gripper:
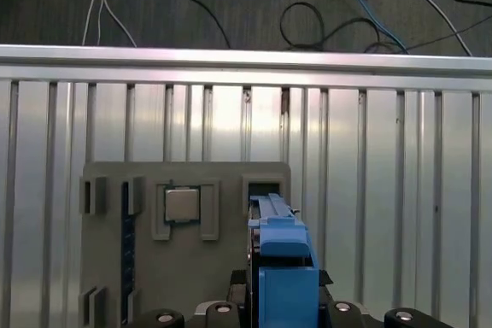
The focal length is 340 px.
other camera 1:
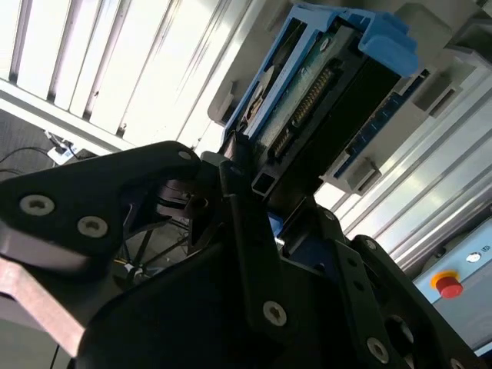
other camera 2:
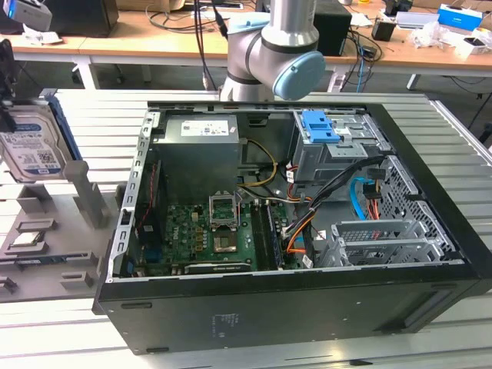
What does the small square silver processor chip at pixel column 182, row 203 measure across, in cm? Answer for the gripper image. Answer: 3.2 cm
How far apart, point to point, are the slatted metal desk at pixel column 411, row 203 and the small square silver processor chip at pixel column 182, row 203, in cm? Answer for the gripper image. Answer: 23.2 cm
